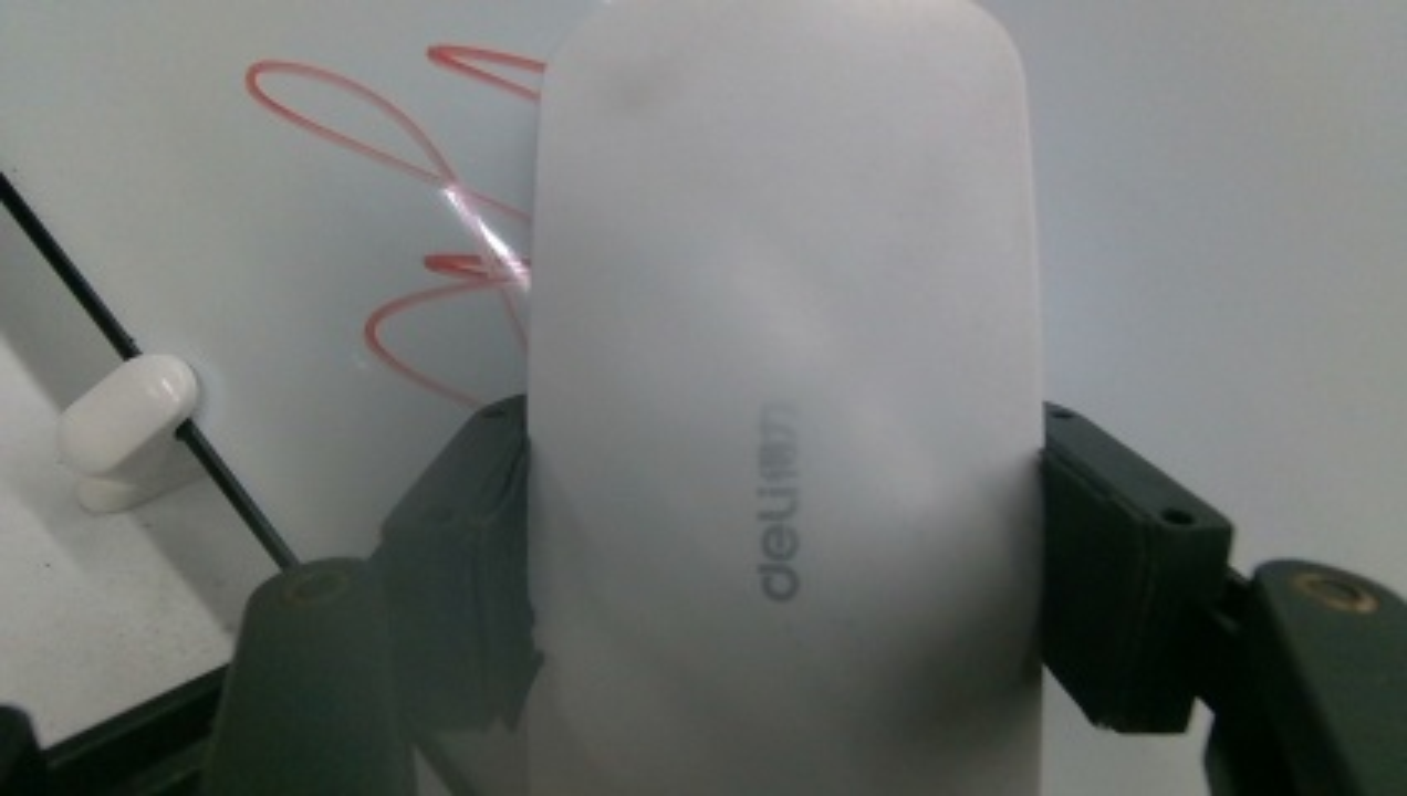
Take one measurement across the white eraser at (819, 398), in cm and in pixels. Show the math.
Actual size ≈ 5.7 cm
Edge pixels: (529, 398), (1040, 398)
Apparent size = 1040 - 529 = 511 px
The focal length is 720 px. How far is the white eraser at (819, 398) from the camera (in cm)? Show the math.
Depth = focal length * actual size / apparent size = 720 * 5.7 / 511 = 8.0 cm
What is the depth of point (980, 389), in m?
0.079
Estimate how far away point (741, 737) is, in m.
0.076
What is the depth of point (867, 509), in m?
0.076
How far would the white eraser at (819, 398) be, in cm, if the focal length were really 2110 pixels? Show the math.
Depth = focal length * actual size / apparent size = 2110 * 5.7 / 511 = 23.5 cm
